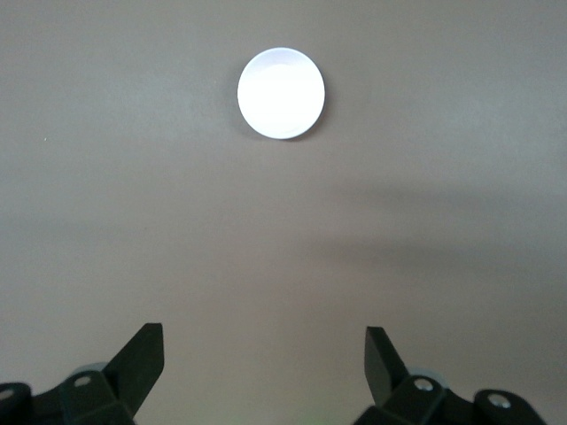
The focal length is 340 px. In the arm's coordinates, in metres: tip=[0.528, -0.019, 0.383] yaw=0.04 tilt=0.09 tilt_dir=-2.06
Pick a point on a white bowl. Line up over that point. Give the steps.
White bowl: pixel (280, 84)
Going straight down, the gripper lands at: (290, 216)
Error right in the image ≈ -0.011 m
Error up in the image ≈ 0.198 m
Image right, in the arm's axes = (cos(yaw), sin(yaw)) = (cos(0.04), sin(0.04)) = (0.999, 0.040)
Image up, in the arm's axes = (-sin(yaw), cos(yaw)) = (-0.040, 0.999)
Move = error right × image right + error up × image up = -0.011 × (0.999, 0.040) + 0.198 × (-0.040, 0.999) = (-0.019, 0.197) m
Goal = tip + move = (0.528, -0.019) + (-0.019, 0.197) = (0.509, 0.178) m
Length of the move = √((-0.019)² + 0.197²) = 0.198 m
Lined up already (within 0.02 m)? 0.198 ≥ 0.02, so no
